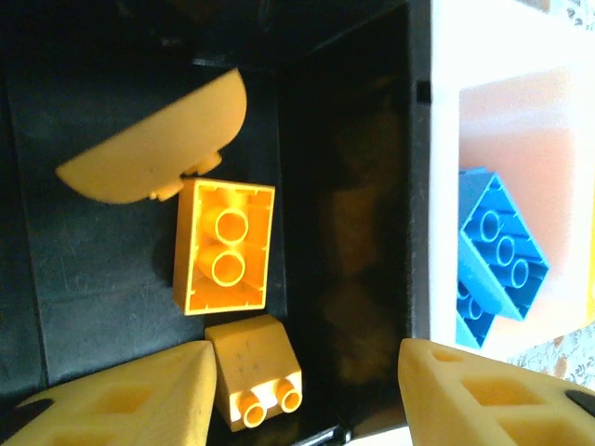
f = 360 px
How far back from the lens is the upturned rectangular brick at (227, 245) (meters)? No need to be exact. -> 0.14 m
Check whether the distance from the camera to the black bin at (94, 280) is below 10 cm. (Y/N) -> N
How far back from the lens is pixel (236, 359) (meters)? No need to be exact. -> 0.14 m
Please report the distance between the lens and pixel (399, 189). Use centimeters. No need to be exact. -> 11 cm
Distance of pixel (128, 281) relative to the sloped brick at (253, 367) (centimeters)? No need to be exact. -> 6 cm
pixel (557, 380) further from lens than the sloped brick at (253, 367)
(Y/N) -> N
